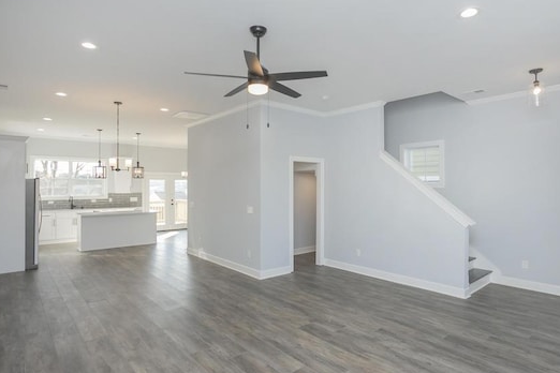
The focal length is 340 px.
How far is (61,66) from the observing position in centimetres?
409

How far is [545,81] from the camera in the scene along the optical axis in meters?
4.31

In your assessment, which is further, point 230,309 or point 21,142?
point 21,142

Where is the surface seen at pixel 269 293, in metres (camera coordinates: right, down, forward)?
(-0.14, 1.53, 4.88)

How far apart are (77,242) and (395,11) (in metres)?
8.99

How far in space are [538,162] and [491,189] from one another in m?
0.73

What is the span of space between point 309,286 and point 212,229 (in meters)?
2.57

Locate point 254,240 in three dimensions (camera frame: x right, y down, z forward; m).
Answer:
(-0.41, 0.91, 5.73)

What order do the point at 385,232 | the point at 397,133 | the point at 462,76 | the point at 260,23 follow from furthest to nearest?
the point at 397,133, the point at 385,232, the point at 462,76, the point at 260,23

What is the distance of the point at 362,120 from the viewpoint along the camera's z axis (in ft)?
19.1

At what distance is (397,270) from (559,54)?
3.49 meters

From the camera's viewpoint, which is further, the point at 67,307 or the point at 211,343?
the point at 67,307

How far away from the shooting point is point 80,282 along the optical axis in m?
5.54

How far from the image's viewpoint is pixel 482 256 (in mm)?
5314

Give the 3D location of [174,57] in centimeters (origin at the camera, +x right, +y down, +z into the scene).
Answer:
(-113, -139, 372)

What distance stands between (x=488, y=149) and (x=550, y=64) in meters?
1.72

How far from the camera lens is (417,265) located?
502 cm

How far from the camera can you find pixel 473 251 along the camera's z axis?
17.8 ft

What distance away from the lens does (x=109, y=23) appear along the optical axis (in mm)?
2990

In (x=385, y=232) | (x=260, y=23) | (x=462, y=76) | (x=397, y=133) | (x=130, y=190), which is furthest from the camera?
(x=130, y=190)

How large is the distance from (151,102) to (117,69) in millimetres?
1595

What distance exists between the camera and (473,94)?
4.98 meters

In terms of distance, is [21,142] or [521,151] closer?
[521,151]
